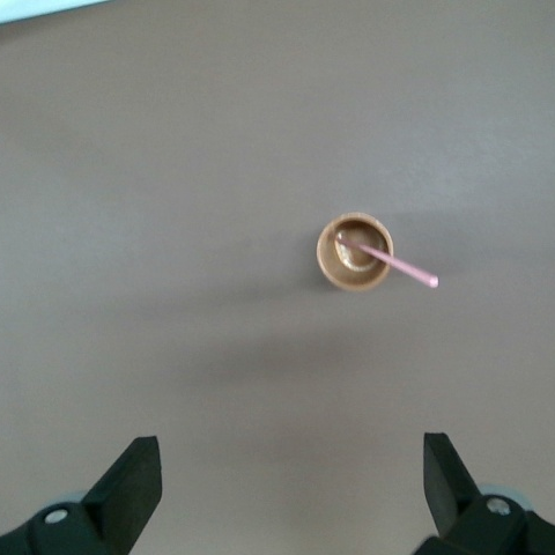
Say the move that gets the fingers lined up with the cup. Roughly is fine.

56 millimeters to the right and 23 millimeters up, roughly.

How far should I advance the hand so its fingertips are level with the cup? Roughly is fine.

412 millimeters ahead.

